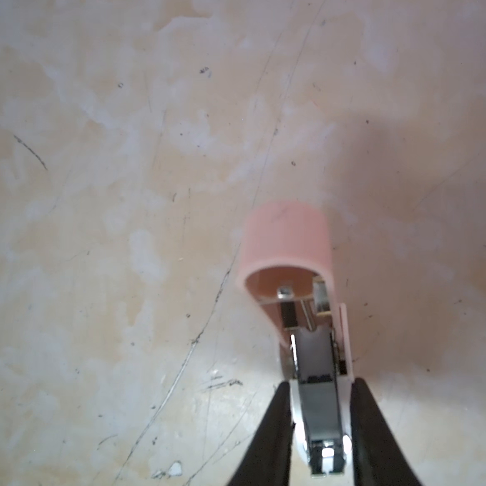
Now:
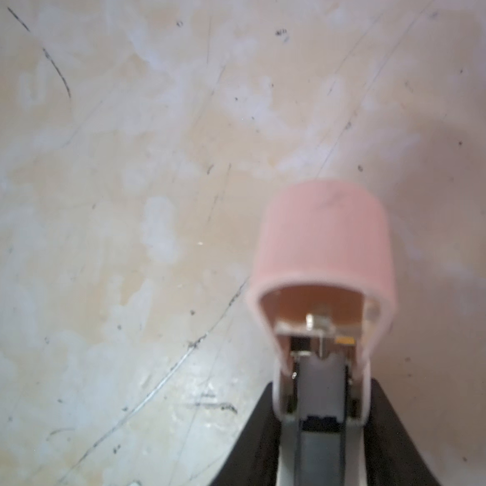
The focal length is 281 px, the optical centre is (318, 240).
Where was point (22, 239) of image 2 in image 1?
[37, 295]
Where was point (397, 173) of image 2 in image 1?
[323, 159]
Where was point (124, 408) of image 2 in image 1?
[153, 406]
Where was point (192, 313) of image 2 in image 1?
[188, 316]
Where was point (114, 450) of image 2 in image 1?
[153, 442]
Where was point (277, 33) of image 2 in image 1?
[201, 72]
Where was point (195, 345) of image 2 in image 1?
[196, 341]
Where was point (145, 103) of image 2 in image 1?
[108, 158]
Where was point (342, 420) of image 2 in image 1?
moved
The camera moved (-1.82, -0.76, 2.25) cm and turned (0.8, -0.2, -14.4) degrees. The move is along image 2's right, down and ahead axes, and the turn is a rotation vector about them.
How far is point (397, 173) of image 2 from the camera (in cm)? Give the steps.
Match in image 1: (323, 159)
Lens distortion: small
With the camera's turn undone = (323, 159) rotated by (-0.8, 0.2, 14.4) degrees = (343, 167)
Disparity in x = 343 − 397 = -54 px
Pixels from centre = 343 − 318 = 25 px
Depth = (focal length × move right − pixels from centre × move ahead) ÷ disparity = (281 × (-1.82) − 25 × 2.25) ÷ (-54) = (-511.42 − 56.25) ÷ (-54) = -567.67 ÷ (-54) = 10.5 cm
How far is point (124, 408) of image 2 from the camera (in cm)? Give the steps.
Match in image 1: (153, 406)
Lens distortion: small, but non-square pixels can throw off triangulation
Depth by eye ≈ 10.8 cm
